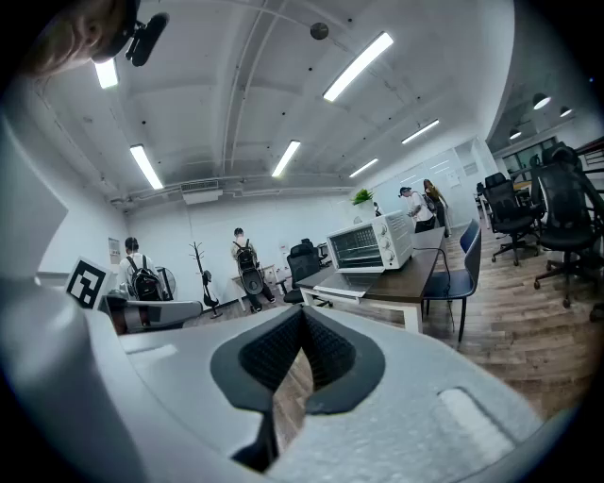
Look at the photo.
The distance between the lens and the point at [213, 190] is 3.06 meters.
In this image, the depth of the point at [188, 298] is roughly 2.82 meters.
From the viewpoint of this photo, the point at [277, 271] is 3.84 meters away.
